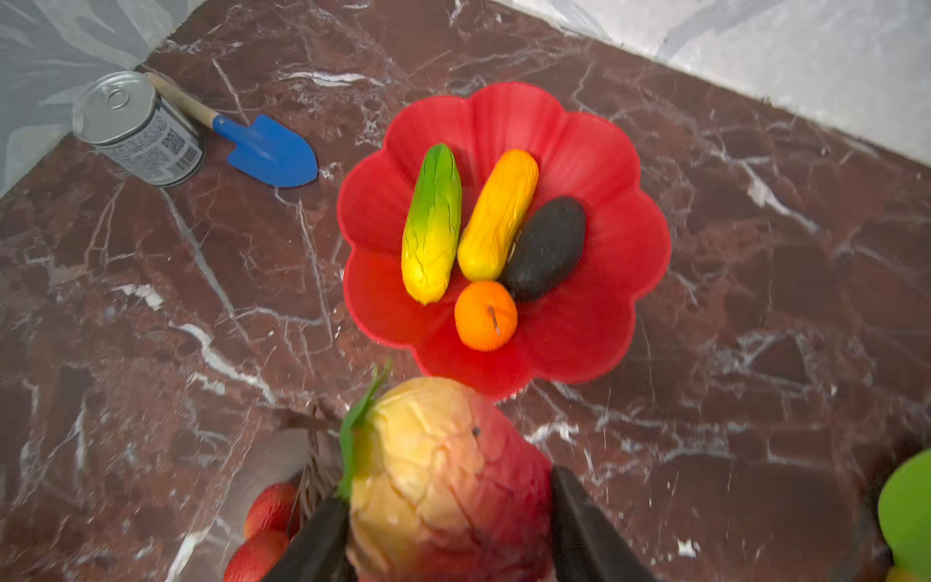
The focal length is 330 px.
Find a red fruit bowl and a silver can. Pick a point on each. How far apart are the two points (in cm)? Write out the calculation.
Red fruit bowl: at (570, 340), depth ~ 24.9 cm
Silver can: at (124, 120), depth ~ 29.2 cm
Gap across the image ~ 42.1 cm
Depth gap = 29.2 - 24.9 = 4.3 cm
Distance = sqrt(gap across the image**2 + depth gap**2) = sqrt(42.1**2 + 4.3**2) = 42.3 cm
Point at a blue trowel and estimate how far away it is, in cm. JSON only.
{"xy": [273, 154], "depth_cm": 33.9}
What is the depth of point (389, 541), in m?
0.069
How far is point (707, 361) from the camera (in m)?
0.267
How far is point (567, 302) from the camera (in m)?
0.274
